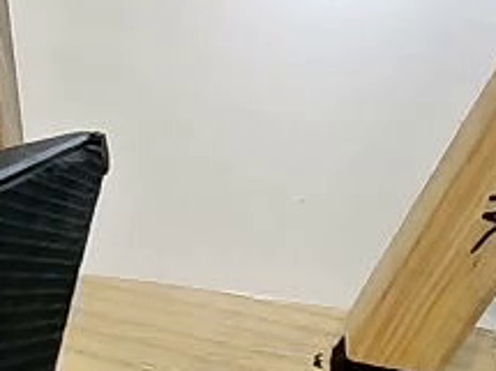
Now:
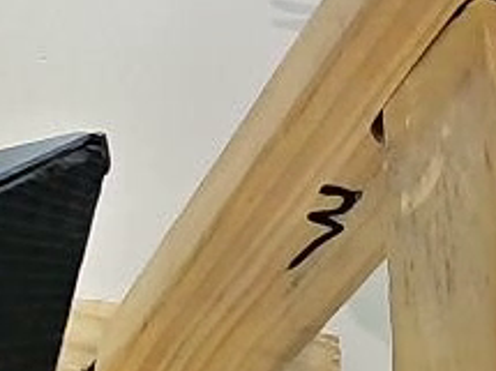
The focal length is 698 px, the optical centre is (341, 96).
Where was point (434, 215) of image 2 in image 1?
out of view
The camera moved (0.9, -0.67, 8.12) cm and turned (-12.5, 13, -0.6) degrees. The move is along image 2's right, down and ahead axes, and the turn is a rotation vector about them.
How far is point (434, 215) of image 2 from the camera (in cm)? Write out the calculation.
Match in image 1: out of view, so can't triangulate
Depth: about 10.2 cm
